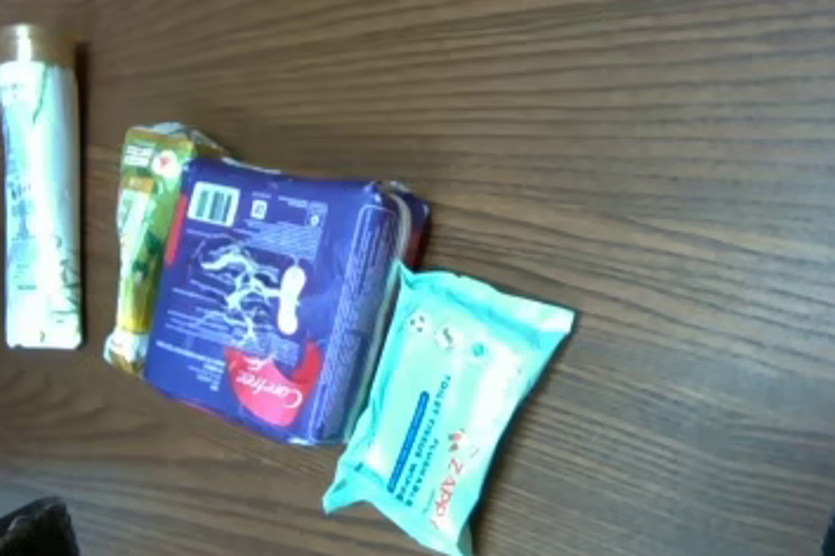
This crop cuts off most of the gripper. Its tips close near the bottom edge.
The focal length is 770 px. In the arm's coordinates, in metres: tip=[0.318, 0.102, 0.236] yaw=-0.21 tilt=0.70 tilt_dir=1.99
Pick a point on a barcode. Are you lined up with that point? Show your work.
Barcode: pixel (211, 208)
Where the gripper would land if it went straight down: (714, 414)
Error right in the image: about -0.229 m
Error up in the image: about 0.095 m
Image right, in the arm's axes = (cos(yaw), sin(yaw)) = (cos(-0.21), sin(-0.21)) = (0.978, -0.208)
Image up, in the arm's axes = (-sin(yaw), cos(yaw)) = (0.208, 0.978)
Move = error right * image right + error up * image up = -0.229 * (0.978, -0.208) + 0.095 * (0.208, 0.978) = (-0.204, 0.141) m
Target = tip + move = (0.318, 0.102) + (-0.204, 0.141) = (0.114, 0.243) m
Distance to move = sqrt((-0.204)^2 + 0.141^2) = 0.248 m
Lined up (within 0.02 m)? 0.248 >= 0.02, so no
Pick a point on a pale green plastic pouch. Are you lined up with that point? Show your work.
Pale green plastic pouch: pixel (475, 338)
Where the gripper would land if it went straight down: (714, 414)
Error right in the image: about -0.097 m
Error up in the image: about 0.030 m
Image right, in the arm's axes = (cos(yaw), sin(yaw)) = (cos(-0.21), sin(-0.21)) = (0.978, -0.208)
Image up, in the arm's axes = (-sin(yaw), cos(yaw)) = (0.208, 0.978)
Move = error right * image right + error up * image up = -0.097 * (0.978, -0.208) + 0.030 * (0.208, 0.978) = (-0.089, 0.050) m
Target = tip + move = (0.318, 0.102) + (-0.089, 0.050) = (0.229, 0.152) m
Distance to move = sqrt((-0.089)^2 + 0.050^2) = 0.102 m
Lined up (within 0.02 m)? 0.102 >= 0.02, so no
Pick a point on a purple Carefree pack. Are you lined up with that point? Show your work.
Purple Carefree pack: pixel (291, 243)
Where the gripper would land if it went straight down: (714, 414)
Error right in the image: about -0.177 m
Error up in the image: about 0.074 m
Image right, in the arm's axes = (cos(yaw), sin(yaw)) = (cos(-0.21), sin(-0.21)) = (0.978, -0.208)
Image up, in the arm's axes = (-sin(yaw), cos(yaw)) = (0.208, 0.978)
Move = error right * image right + error up * image up = -0.177 * (0.978, -0.208) + 0.074 * (0.208, 0.978) = (-0.158, 0.109) m
Target = tip + move = (0.318, 0.102) + (-0.158, 0.109) = (0.160, 0.211) m
Distance to move = sqrt((-0.158)^2 + 0.109^2) = 0.192 m
Lined up (within 0.02 m)? 0.192 >= 0.02, so no
